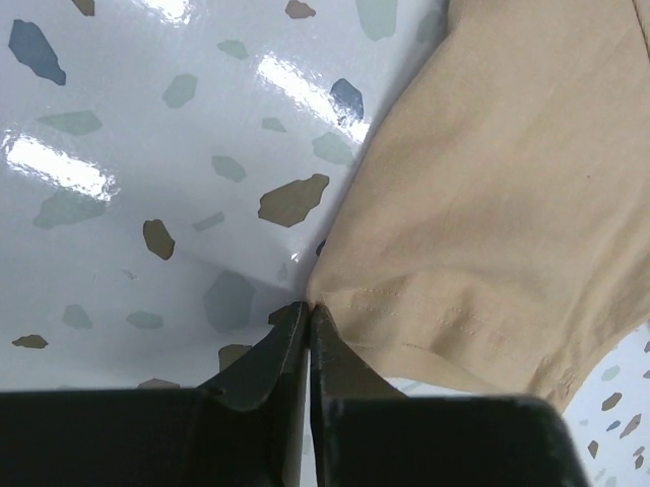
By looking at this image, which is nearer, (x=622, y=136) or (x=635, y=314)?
(x=622, y=136)

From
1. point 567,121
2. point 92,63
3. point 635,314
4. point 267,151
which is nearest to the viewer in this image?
point 92,63

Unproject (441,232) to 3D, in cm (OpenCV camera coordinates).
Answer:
(4.3, -0.5, 15.4)

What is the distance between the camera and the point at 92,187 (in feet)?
0.380

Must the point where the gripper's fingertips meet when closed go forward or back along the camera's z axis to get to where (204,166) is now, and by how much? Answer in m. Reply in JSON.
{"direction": "back", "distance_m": 0.024}

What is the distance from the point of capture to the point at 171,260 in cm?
13.0

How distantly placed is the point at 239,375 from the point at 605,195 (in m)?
0.180

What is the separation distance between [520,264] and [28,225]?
18.0cm

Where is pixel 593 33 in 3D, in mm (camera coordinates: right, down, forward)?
(101, -82, 152)

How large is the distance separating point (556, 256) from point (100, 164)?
182mm

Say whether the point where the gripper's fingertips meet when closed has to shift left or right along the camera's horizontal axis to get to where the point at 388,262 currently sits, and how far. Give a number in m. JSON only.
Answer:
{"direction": "right", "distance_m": 0.030}

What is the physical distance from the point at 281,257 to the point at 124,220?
0.052 meters

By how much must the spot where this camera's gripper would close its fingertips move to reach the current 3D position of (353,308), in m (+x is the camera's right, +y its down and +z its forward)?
(0.017, 0.000, 0.007)

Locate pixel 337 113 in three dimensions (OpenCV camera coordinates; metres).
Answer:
(0.002, -0.045, 0.132)

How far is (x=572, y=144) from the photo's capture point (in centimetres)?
16.4

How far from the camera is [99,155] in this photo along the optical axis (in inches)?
4.48

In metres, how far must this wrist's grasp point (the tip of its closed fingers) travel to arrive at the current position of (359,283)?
0.021

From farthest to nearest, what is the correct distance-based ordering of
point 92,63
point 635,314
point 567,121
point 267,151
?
point 635,314
point 567,121
point 267,151
point 92,63

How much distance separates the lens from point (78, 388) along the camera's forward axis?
13.4 centimetres

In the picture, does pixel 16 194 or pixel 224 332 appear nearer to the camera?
pixel 16 194

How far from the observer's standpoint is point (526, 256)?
0.560ft

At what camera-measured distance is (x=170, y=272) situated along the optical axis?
0.432 ft

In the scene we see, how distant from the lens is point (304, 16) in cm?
11.9

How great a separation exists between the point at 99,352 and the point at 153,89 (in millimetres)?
88

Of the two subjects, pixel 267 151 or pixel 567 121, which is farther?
pixel 567 121

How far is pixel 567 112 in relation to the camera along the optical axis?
0.519 ft

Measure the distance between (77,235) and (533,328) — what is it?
0.633ft
